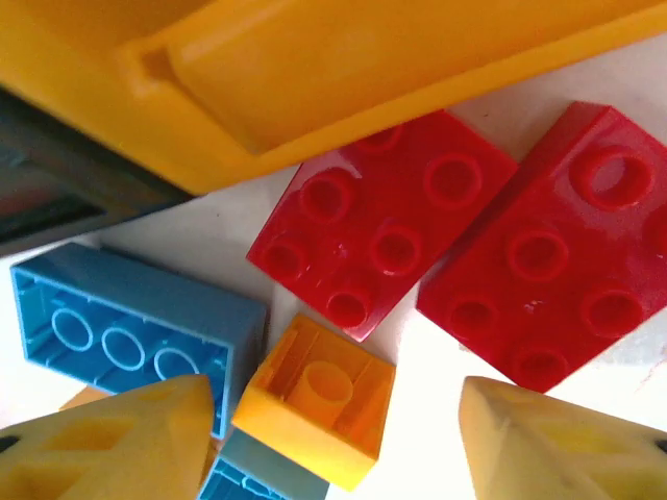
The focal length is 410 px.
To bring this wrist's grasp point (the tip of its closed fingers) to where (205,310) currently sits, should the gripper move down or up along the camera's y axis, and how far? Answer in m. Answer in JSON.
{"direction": "up", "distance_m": 0.018}

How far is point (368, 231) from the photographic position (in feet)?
0.256

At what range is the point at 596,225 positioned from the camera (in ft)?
0.222

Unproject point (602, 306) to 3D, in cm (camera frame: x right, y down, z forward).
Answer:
(4.9, 1.0, 7.3)

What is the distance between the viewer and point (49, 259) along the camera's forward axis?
0.108 metres

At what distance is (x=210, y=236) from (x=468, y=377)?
0.074 m

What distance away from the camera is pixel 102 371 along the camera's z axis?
11.2cm

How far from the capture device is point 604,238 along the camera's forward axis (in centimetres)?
6.8

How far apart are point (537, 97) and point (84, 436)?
0.341 ft

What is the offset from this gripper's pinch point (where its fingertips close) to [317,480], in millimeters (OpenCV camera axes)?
(-5, 32, 22)

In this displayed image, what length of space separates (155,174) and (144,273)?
0.056m

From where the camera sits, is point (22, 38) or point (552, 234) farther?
point (552, 234)

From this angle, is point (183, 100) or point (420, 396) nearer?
point (183, 100)

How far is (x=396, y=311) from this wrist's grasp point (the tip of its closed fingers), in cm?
2.6

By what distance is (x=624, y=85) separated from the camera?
0.074 metres

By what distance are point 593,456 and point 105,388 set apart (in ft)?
0.370

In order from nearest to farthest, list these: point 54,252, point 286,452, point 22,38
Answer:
1. point 22,38
2. point 286,452
3. point 54,252

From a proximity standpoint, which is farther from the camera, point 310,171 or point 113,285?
point 113,285

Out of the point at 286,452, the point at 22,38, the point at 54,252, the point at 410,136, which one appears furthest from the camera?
the point at 54,252

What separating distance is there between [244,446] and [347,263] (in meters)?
0.067

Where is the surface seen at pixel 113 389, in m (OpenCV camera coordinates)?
(-0.059, 0.038, 0.111)

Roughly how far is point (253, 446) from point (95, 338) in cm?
5.2

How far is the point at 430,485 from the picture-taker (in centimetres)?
12.3

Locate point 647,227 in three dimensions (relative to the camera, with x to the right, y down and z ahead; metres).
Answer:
(0.051, -0.004, 0.066)

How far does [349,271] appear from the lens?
0.083 meters

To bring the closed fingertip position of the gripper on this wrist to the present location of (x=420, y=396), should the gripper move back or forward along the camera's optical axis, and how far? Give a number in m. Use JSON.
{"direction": "forward", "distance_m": 0.018}

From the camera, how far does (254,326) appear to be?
0.341 ft
